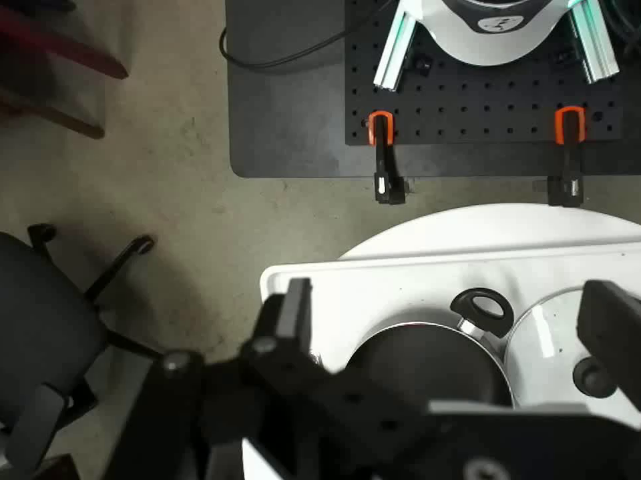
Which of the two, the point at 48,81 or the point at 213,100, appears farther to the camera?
the point at 48,81

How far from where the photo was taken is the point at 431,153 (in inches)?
23.98

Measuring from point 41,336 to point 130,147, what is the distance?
31.62 inches

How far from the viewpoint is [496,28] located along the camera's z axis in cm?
45.7

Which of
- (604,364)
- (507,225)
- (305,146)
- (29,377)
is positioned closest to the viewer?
(604,364)

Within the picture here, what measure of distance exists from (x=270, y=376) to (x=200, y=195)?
1875 millimetres

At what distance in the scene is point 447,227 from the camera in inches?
29.75

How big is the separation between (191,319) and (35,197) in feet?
2.810

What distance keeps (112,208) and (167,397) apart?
210.9 centimetres

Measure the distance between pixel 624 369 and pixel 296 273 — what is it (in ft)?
2.356

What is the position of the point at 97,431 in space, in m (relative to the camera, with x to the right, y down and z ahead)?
(-0.985, 0.852, 2.248)

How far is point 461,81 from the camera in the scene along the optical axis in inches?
22.63

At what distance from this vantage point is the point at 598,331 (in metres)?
0.143

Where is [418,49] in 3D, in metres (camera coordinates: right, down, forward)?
(0.118, -0.229, 0.583)

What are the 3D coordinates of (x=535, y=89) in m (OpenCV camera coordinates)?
(0.247, -0.174, 0.549)

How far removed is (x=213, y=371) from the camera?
11.2cm

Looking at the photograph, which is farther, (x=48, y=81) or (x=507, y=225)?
(x=48, y=81)

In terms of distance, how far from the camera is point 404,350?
0.796 metres

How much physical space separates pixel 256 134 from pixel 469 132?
287 millimetres

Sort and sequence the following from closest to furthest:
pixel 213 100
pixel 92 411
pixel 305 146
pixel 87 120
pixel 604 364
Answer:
pixel 604 364 < pixel 305 146 < pixel 213 100 < pixel 87 120 < pixel 92 411

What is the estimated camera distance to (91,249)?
82.39 inches

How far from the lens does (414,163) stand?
0.618 m

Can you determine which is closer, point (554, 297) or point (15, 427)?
point (554, 297)
